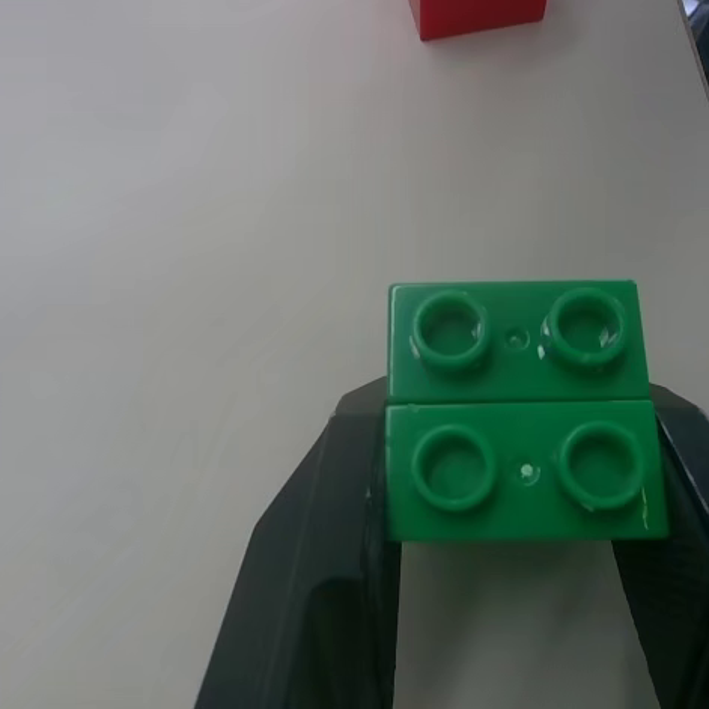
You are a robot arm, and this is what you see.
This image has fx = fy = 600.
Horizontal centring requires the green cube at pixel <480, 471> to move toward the left.
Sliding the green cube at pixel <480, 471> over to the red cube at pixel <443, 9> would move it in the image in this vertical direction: up.
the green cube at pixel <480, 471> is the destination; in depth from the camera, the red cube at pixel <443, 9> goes closer
